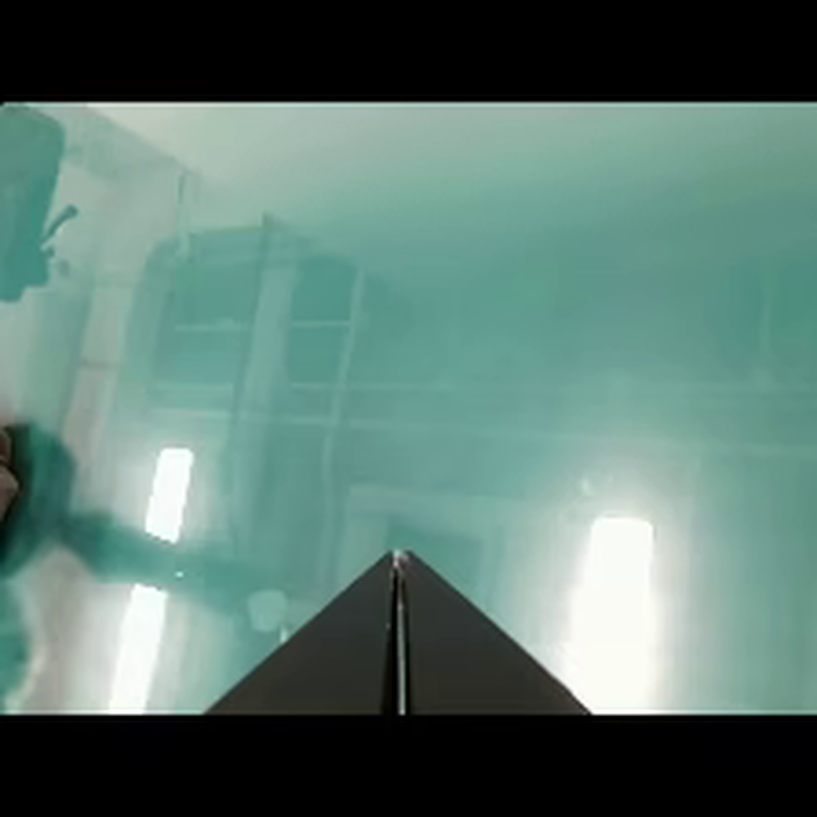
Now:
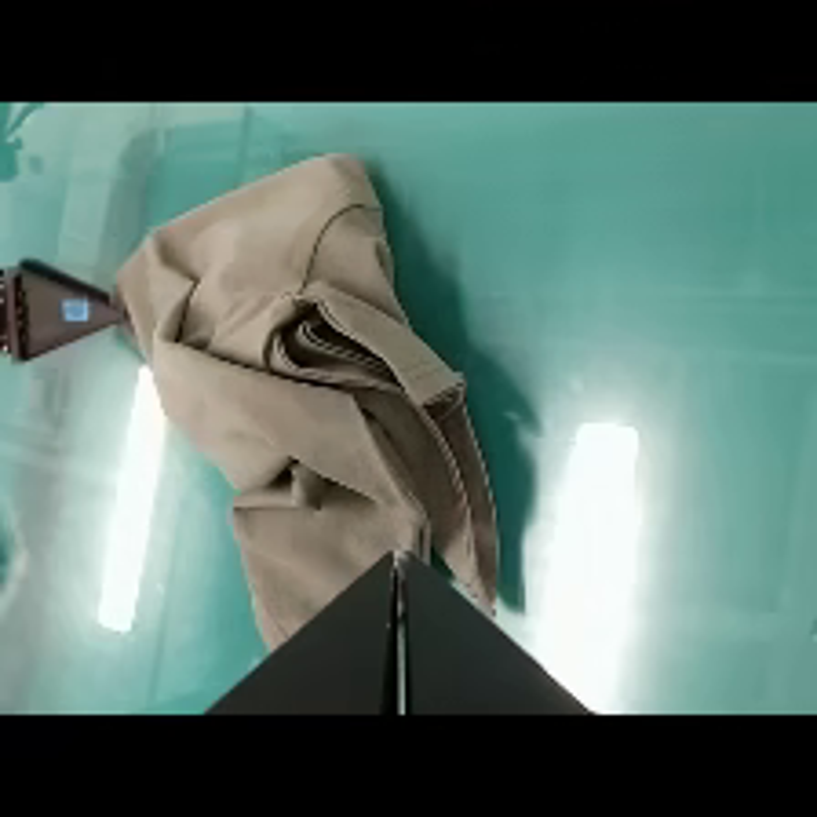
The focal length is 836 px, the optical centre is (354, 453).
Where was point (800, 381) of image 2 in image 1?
[813, 473]
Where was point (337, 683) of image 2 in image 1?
on the gripper
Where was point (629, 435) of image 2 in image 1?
[643, 529]
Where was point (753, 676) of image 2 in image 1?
out of view
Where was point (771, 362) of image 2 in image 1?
[783, 455]
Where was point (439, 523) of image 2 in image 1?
hidden
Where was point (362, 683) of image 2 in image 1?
on the gripper
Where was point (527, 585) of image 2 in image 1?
hidden
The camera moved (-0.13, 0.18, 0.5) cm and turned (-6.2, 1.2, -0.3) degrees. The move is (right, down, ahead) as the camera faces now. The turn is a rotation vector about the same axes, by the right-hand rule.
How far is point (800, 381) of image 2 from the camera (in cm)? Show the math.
In image 1: (813, 473)
Lens distortion: small
With the camera's turn undone = (813, 473) rotated by (6.2, -1.2, 0.3) degrees = (792, 385)
Shift in x = 792 - 800 = -8 px, too small to triangulate
Estimated depth ≈ 37.3 cm
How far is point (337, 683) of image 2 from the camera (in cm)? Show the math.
In image 1: it moves with the camera, so can't triangulate
Estimated depth ≈ 11.1 cm
